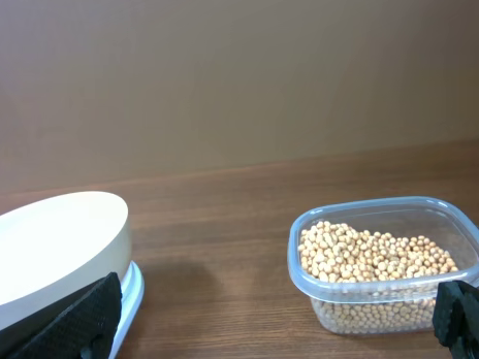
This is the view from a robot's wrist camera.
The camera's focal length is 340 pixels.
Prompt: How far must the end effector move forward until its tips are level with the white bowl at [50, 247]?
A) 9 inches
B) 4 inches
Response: A

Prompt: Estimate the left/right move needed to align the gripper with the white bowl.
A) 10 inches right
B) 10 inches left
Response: B

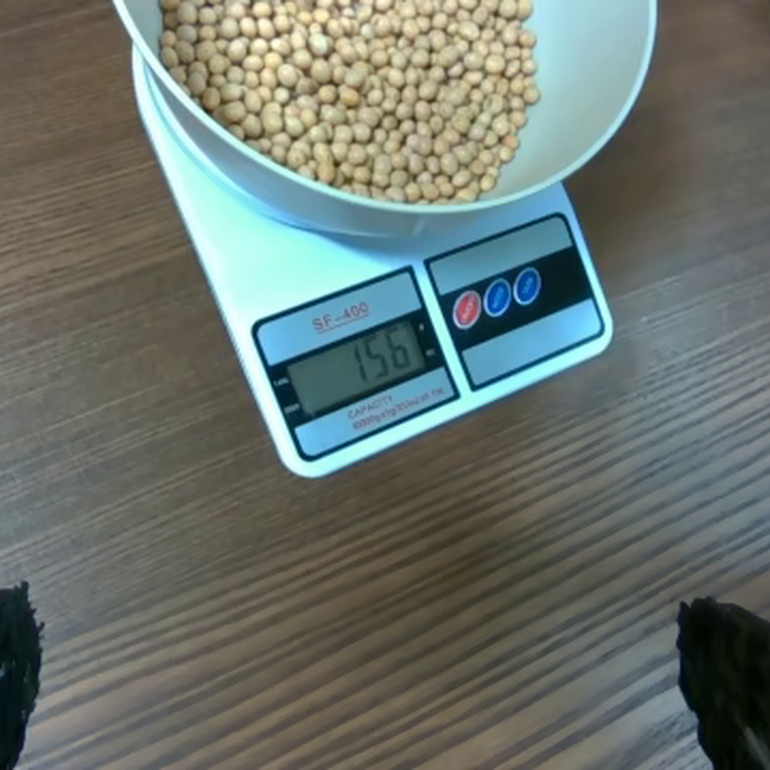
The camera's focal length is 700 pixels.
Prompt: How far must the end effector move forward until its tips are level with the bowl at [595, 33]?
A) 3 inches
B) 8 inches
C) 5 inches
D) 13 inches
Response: B

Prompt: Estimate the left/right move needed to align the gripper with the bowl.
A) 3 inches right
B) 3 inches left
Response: A

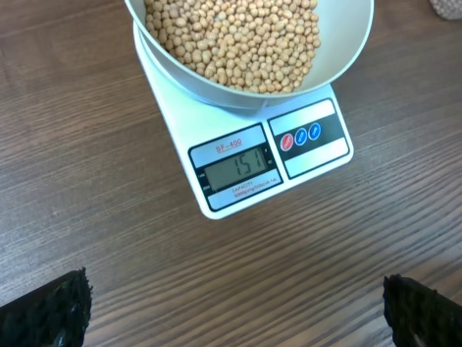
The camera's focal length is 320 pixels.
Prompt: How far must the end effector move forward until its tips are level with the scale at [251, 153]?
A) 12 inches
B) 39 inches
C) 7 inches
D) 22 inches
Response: C

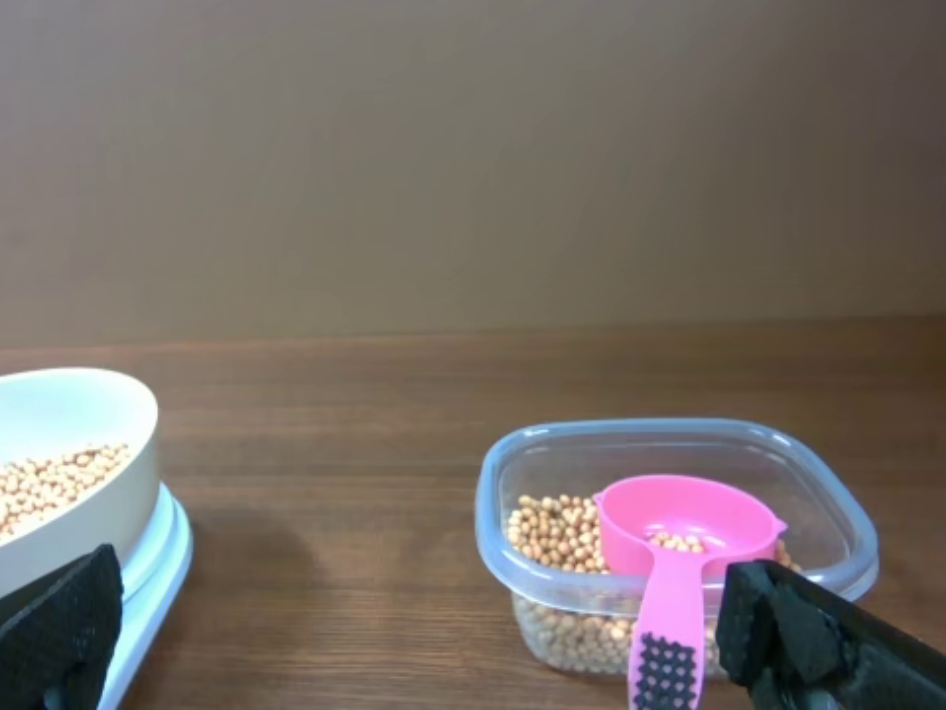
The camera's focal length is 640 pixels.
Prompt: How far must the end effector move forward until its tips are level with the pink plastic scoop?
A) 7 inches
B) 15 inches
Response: A

